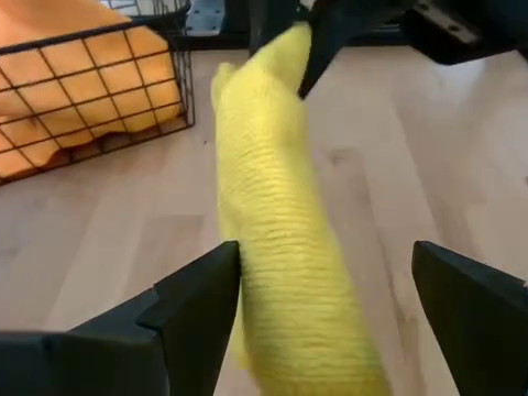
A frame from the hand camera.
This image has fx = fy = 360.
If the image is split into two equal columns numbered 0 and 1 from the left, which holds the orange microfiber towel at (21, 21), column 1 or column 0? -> column 0
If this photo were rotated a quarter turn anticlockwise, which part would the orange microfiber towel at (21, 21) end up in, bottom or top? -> bottom
